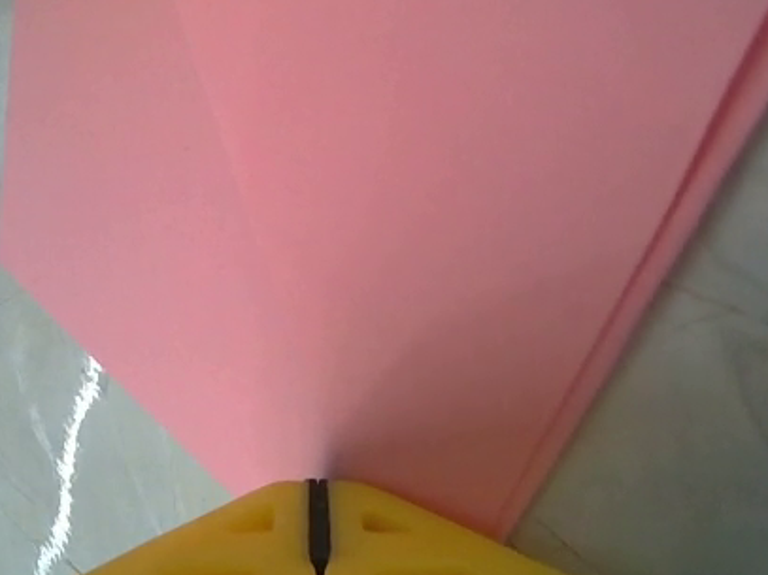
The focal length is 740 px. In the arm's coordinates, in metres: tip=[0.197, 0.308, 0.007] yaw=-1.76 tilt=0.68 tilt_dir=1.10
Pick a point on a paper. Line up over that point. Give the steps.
Paper: at (433, 112)
Spot straight below the gripper: (335, 517)
Error right in the picture ≈ 0.012 m
Error up in the picture ≈ 0.052 m
Picture right, in the arm's axes = (cos(yaw), sin(yaw)) = (cos(-1.76), sin(-1.76)) = (-0.188, -0.982)
Picture up, in the arm's axes = (-sin(yaw), cos(yaw)) = (0.982, -0.188)
Move = error right × picture right + error up × picture up = 0.012 × (-0.188, -0.982) + 0.052 × (0.982, -0.188) = (0.049, -0.022) m
New position = tip + move = (0.197, 0.308) + (0.049, -0.022) = (0.246, 0.286) m
Length of the move = √(0.049² + (-0.022)²) = 0.054 m
Already lined up (within 0.02 m)? 0.054 ≥ 0.02, so no
